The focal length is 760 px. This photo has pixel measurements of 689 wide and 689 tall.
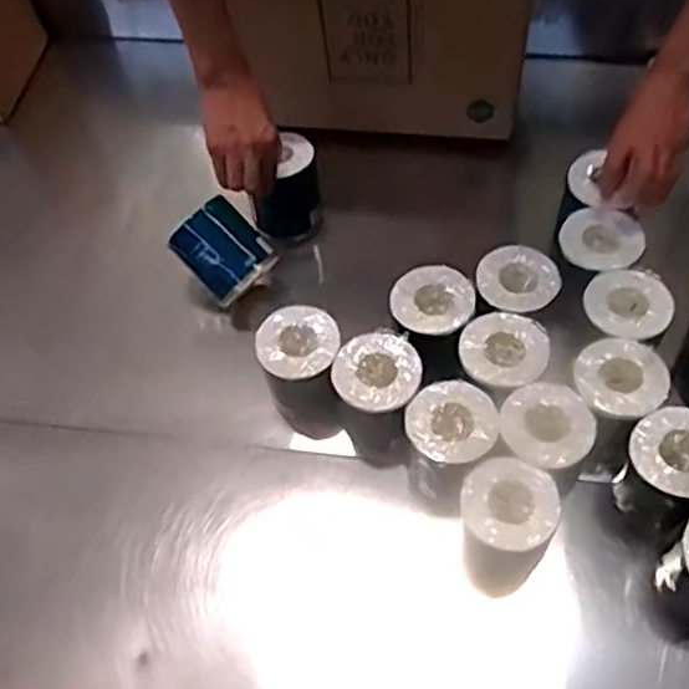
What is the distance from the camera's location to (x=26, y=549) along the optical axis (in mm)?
866

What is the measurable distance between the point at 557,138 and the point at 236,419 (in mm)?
903

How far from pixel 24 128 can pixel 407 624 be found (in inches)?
46.04

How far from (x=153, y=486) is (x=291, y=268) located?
34.4 cm

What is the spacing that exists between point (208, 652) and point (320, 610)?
123mm

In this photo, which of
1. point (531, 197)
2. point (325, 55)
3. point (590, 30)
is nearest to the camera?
point (325, 55)

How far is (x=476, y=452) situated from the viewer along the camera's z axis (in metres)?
0.74

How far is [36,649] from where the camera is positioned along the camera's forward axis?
0.80 metres

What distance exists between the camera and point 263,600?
80.2 cm

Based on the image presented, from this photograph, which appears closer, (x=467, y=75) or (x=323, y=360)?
(x=323, y=360)

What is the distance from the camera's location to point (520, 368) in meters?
0.78

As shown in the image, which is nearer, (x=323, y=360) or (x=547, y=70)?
(x=323, y=360)

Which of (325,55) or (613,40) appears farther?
(613,40)

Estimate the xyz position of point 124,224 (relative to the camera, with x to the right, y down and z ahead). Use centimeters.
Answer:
(-32.0, -17.4, 111.6)

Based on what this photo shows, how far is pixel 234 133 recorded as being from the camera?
2.883ft

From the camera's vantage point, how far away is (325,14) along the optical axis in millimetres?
947

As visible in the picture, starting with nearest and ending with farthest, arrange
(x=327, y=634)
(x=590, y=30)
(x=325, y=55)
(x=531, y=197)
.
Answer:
(x=327, y=634), (x=325, y=55), (x=590, y=30), (x=531, y=197)

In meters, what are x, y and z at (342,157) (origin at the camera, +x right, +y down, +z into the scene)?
(-0.002, -0.265, 1.085)

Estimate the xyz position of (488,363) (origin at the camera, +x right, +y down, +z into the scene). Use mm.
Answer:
(150, 20, 787)

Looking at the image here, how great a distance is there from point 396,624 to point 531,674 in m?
0.14

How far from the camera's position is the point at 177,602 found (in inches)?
31.55

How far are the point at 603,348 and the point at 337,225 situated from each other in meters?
0.46

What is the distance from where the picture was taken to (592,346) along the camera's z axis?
790mm
